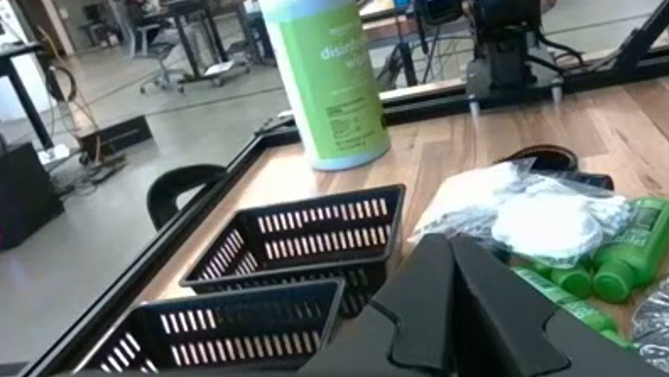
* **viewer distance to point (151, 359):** 0.39 m
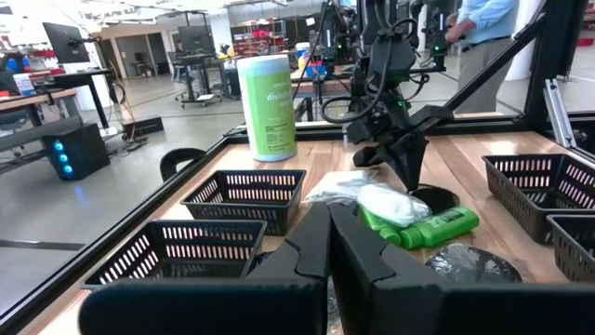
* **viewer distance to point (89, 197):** 2.69 m
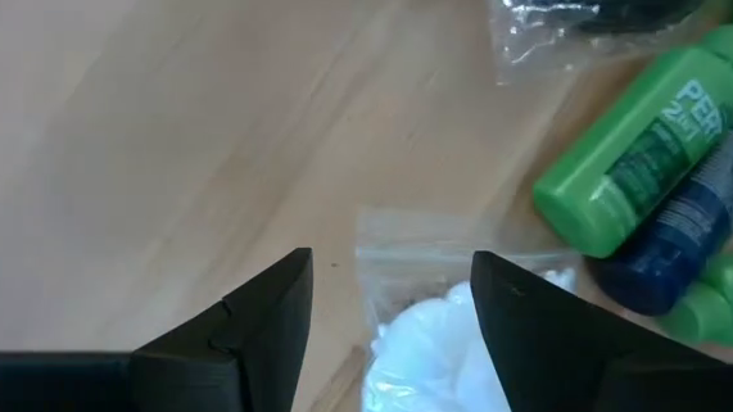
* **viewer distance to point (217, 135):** 0.13 m
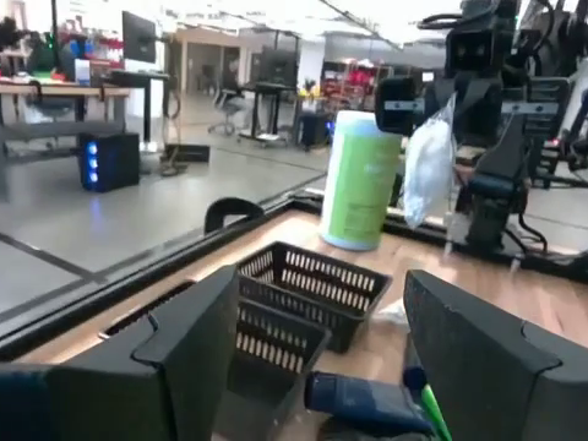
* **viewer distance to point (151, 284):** 0.48 m
